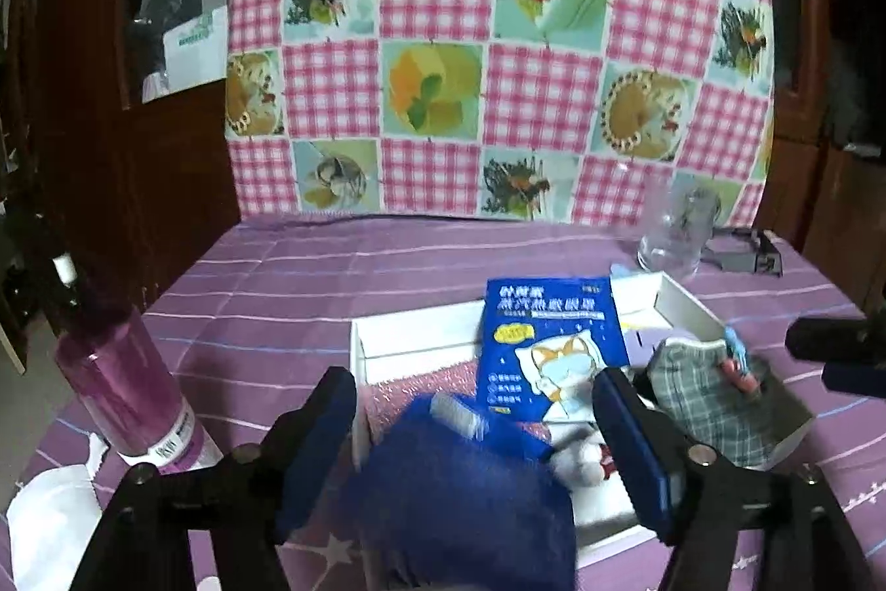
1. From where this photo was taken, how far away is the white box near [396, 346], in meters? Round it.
Roughly 0.29 m
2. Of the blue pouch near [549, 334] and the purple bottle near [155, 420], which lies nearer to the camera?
The purple bottle
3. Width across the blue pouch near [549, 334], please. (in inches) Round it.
Roughly 4 in
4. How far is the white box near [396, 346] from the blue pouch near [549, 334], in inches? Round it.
Roughly 4 in
